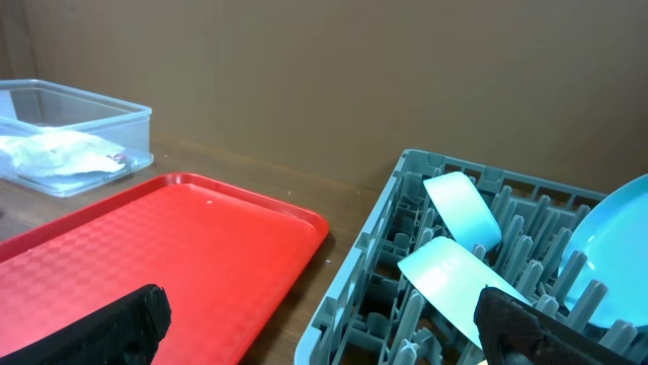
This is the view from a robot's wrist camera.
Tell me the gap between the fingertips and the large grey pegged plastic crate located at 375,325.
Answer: 24.3 cm.
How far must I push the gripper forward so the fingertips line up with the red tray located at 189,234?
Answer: 28.7 cm.
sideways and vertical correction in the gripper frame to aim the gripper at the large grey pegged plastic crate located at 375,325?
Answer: Right: 5.0 cm / down: 18.1 cm.
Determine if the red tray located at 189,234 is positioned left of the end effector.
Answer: Yes.
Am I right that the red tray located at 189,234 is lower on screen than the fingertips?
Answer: No.
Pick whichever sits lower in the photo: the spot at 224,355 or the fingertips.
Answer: The spot at 224,355.
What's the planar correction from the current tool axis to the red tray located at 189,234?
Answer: Left: 17.3 cm / down: 16.9 cm.
